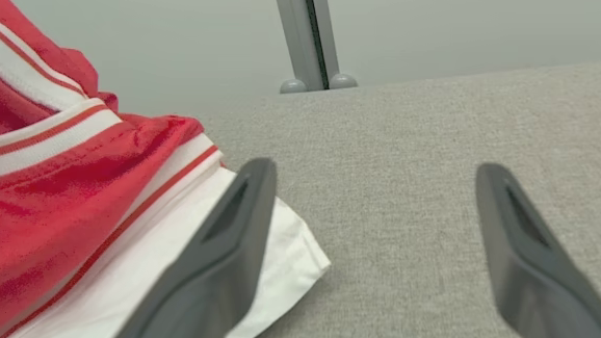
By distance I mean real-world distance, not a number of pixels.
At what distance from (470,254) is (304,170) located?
0.116 meters

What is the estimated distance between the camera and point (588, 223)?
0.723 ft

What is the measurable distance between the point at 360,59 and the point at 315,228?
0.461m

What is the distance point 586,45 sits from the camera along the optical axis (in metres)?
0.604

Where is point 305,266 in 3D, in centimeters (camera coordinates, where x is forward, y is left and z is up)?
(21.2, -0.2, -4.0)

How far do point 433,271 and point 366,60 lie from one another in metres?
0.496

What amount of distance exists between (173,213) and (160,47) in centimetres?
52.7

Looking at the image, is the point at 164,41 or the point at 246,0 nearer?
the point at 246,0

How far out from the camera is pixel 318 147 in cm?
32.4

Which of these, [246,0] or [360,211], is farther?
[246,0]

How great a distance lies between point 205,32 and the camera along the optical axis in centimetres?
68.9

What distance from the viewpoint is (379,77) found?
26.97 inches

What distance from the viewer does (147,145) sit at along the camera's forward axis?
0.797 ft

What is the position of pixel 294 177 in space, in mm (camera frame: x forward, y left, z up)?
(299, 3, -4)

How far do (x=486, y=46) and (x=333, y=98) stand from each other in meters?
0.337

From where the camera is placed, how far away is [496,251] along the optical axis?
0.086 m

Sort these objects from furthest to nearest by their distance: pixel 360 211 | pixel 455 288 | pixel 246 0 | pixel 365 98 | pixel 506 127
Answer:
pixel 246 0 > pixel 365 98 > pixel 506 127 > pixel 360 211 > pixel 455 288

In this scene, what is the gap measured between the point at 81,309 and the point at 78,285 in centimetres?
1.3

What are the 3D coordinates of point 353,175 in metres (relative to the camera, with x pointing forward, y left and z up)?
(0.289, -0.030, -0.003)

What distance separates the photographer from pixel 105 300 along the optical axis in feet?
0.696

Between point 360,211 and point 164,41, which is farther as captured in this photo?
point 164,41

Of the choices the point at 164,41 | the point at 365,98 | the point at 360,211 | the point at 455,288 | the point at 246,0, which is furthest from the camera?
the point at 164,41

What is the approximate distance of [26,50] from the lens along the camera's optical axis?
226mm
